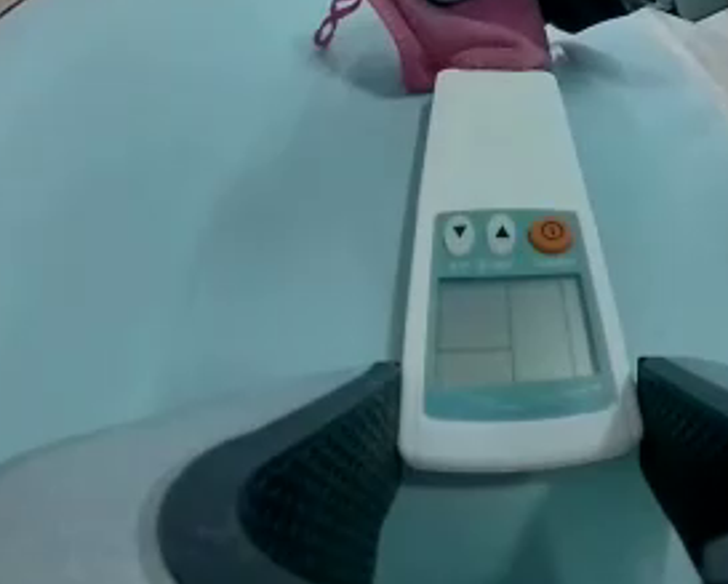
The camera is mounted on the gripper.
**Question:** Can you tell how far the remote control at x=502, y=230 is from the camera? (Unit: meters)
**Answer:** The camera is 0.122 meters from the remote control at x=502, y=230.

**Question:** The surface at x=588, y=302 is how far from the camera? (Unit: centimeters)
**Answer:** About 10.0 centimeters from the camera.

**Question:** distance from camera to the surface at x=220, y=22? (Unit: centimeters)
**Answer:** It's about 27.0 centimeters away.

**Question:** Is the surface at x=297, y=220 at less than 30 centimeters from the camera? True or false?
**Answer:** true

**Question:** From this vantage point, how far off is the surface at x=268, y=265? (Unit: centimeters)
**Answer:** Roughly 14.5 centimeters.

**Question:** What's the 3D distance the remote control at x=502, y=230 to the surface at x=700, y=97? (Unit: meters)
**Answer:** My estimate is 0.149 meters.

